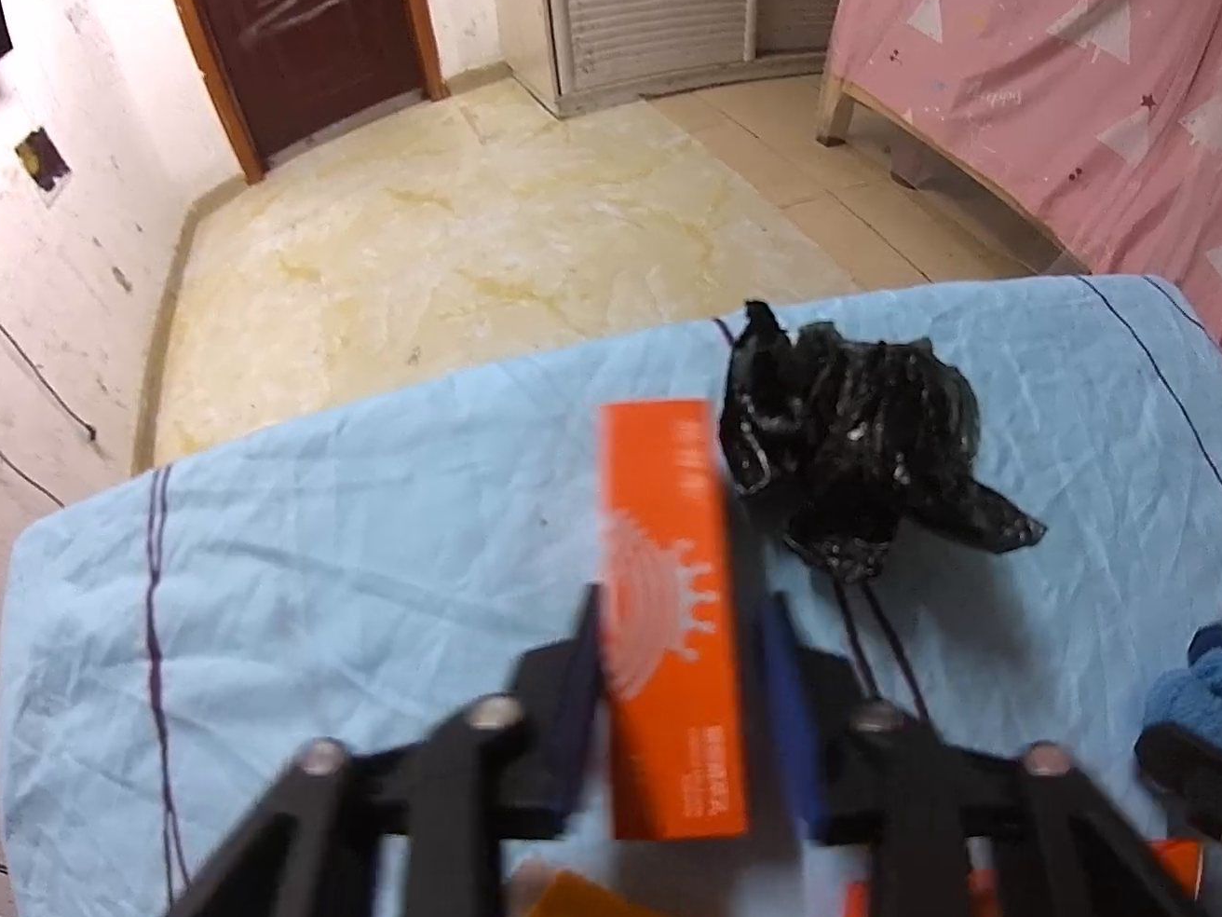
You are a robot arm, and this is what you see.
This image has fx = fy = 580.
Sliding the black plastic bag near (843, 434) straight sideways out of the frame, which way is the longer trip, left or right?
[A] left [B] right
A

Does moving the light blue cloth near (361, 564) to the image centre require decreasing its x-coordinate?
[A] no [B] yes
A

